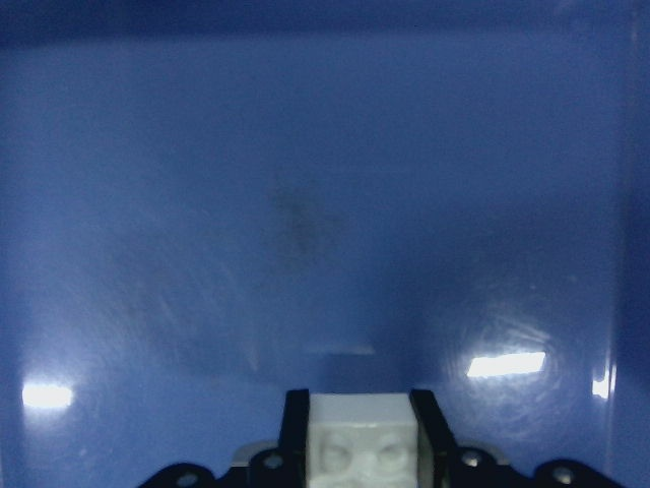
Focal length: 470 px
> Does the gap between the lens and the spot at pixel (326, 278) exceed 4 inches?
yes
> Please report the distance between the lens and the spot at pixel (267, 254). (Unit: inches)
6.4 inches
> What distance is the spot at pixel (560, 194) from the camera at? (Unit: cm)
15.7 centimeters
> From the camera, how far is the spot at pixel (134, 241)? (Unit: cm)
16.2 centimeters
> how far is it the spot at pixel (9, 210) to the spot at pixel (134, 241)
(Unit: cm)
4.4 centimeters
